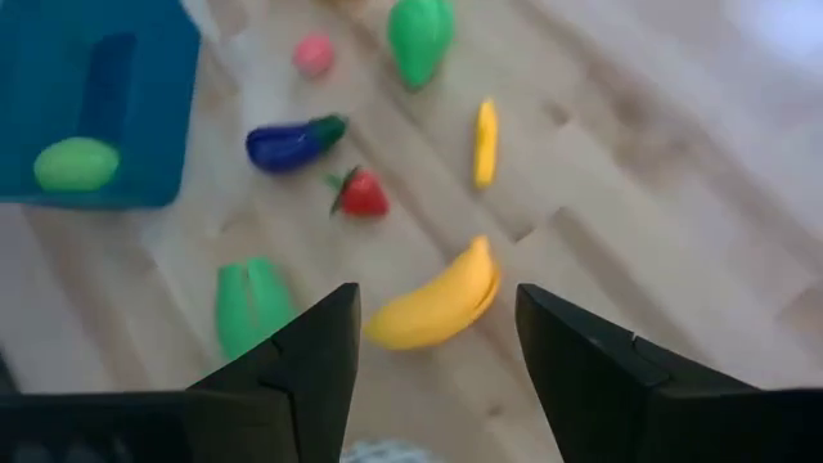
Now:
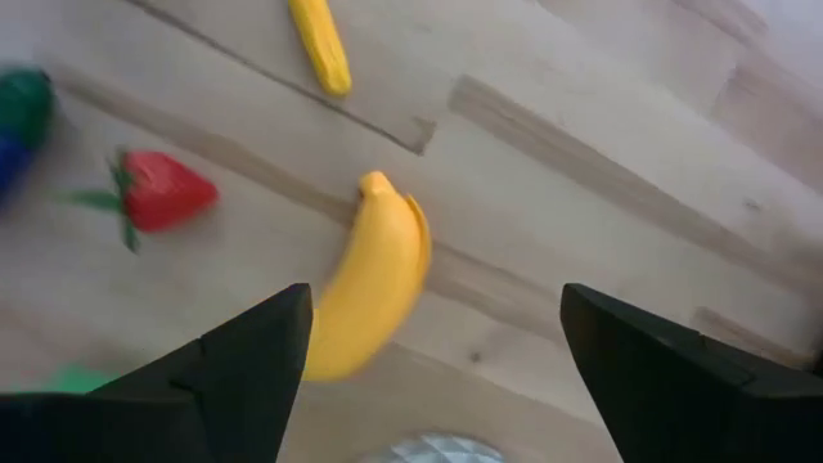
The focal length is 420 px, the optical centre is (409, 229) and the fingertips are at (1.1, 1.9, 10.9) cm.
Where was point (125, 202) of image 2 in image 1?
[344, 187]
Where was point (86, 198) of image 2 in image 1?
[327, 182]
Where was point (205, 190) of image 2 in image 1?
[383, 204]
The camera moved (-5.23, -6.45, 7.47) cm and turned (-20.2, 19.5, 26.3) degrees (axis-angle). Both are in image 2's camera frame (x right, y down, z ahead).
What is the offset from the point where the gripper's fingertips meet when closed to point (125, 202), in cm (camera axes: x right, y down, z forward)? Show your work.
Match in image 1: (344, 187)
Lens distortion: small
With the camera's turn undone = (344, 187) rotated by (20.2, -19.5, -26.3) degrees = (117, 93)
Disparity in y = 93 - 202 = -109 px
Pixels from centre = 93 - 229 = -136 px
Depth = (focal length · move down - pixels from centre · move ahead) / disparity = (420 · (-6.45) - (-136) · 7.47) / (-109) = (-2709 - (-1015.92)) / (-109) = -1693.08 / (-109) = 15.5 cm
Right of the camera = (x - centre x) · depth / focal length = (125 - 409) · 15.5 / 420 = -10.5 cm
Down from the camera = (y - centre y) · depth / focal length = (202 - 229) · 15.5 / 420 = -1.0 cm
From the fingertips = (right, down, depth) - fingertips = (-10.5, -1.0, 15.5) - (1.1, 1.9, 10.9) = (-11.6, -2.9, 4.6) cm
Between the fingers? no
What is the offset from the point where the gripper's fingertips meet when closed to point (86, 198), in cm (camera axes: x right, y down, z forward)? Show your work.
Match in image 1: (327, 182)
Lens distortion: small
With the camera's turn undone = (327, 182) rotated by (20.2, -19.5, -26.3) degrees = (92, 96)
Disparity in y = 96 - 198 = -102 px
Pixels from centre = 96 - 229 = -133 px
Depth = (focal length · move down - pixels from centre · move ahead) / disparity = (420 · (-6.45) - (-133) · 7.47) / (-102) = (-2709 - (-993.51)) / (-102) = -1715.49 / (-102) = 16.8 cm
Right of the camera ≈ -13.1 cm
Down from the camera ≈ -1.3 cm
From the fingertips = (right, down, depth) - fingertips = (-13.1, -1.3, 16.8) - (1.1, 1.9, 10.9) = (-14.2, -3.2, 5.9) cm
Between the fingers? no
